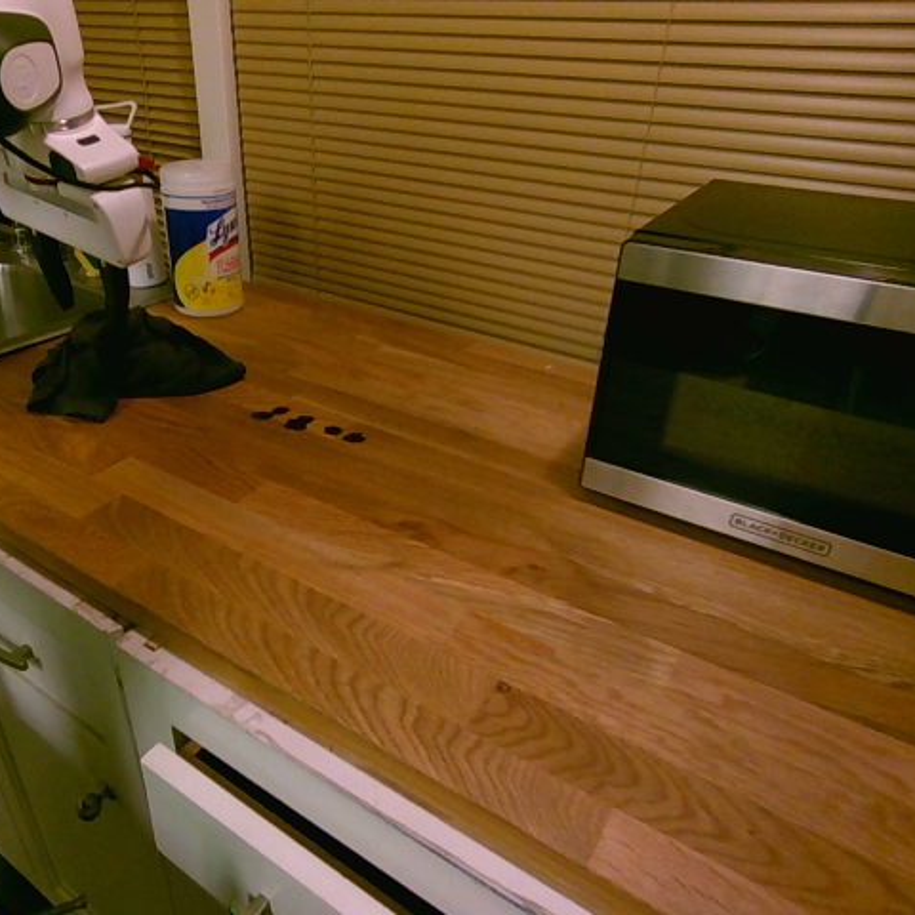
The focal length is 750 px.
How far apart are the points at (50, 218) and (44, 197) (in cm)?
2.0
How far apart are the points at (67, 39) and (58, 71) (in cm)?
4.4
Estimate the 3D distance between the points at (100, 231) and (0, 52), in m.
0.175
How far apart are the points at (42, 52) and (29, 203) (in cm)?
19.1
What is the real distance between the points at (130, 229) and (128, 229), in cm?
0.2
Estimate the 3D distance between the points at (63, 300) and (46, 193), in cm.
13.4
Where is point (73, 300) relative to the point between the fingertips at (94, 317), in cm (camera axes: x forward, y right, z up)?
1.7, -2.9, 2.2
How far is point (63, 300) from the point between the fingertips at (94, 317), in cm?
4.2
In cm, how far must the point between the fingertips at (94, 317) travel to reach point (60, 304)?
4.4
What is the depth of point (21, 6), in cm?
57.8
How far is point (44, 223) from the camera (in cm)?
74.7
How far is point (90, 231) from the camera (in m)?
0.707
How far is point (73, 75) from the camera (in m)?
0.647
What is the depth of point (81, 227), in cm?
71.3
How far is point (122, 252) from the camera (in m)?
0.692
